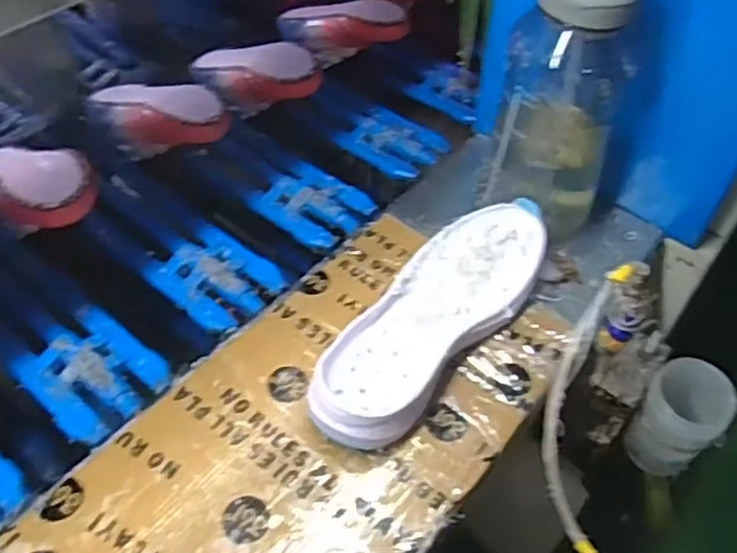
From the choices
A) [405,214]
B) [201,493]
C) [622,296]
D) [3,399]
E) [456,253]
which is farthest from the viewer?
[3,399]

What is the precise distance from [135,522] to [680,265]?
58.6 cm

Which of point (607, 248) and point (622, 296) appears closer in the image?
point (622, 296)

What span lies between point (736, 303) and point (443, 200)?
4.417 feet

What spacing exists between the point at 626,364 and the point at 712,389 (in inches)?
3.21

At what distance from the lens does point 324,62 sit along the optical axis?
2.981 feet

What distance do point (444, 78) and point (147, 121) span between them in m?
0.41

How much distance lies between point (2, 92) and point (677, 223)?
0.83 m

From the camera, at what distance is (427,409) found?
565 millimetres

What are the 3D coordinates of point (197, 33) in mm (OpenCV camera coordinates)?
(-248, -355, 993)

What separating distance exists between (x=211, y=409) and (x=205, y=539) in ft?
0.33

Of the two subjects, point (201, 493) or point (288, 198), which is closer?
point (201, 493)

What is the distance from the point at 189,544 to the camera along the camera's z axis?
50.5 cm

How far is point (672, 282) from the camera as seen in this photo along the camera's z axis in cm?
75.4

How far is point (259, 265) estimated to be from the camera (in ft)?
2.36

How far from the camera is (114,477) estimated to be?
533 millimetres

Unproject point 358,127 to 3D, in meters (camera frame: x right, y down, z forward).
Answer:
(-0.012, -0.188, 0.848)

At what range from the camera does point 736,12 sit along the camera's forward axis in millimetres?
537

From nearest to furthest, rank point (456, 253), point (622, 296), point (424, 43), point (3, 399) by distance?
point (622, 296) < point (456, 253) < point (3, 399) < point (424, 43)

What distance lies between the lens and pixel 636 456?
737 mm

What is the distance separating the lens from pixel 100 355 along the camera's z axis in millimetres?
638

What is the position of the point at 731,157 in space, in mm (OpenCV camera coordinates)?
(340, -112, 619)

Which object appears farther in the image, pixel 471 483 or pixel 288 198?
pixel 288 198
